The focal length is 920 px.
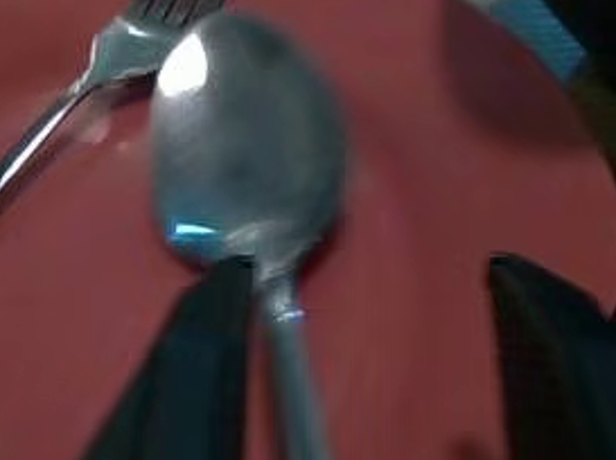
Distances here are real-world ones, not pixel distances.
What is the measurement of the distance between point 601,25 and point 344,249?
64 mm

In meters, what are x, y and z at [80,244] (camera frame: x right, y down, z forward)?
(-0.048, 0.003, 0.193)

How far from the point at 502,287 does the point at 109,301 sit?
0.102m

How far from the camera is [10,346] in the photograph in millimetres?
179

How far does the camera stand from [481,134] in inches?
7.10

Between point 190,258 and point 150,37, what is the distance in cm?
7.0

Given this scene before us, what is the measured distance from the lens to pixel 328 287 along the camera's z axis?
6.76 inches

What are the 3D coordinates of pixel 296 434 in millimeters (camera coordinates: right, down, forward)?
(-2, 32, 147)

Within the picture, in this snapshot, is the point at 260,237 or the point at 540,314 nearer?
the point at 540,314

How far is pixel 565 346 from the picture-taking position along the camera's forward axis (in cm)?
8.4

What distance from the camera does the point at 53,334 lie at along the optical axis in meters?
0.179

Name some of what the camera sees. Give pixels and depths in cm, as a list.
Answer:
- spoon [244, 158]: 18.6 cm

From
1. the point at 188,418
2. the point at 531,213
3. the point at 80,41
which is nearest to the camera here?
the point at 188,418

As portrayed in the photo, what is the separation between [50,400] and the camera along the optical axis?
16.9 centimetres

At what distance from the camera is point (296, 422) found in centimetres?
14.9

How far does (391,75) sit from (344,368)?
0.231 feet

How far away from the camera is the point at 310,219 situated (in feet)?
0.585

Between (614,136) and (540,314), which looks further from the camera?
(614,136)
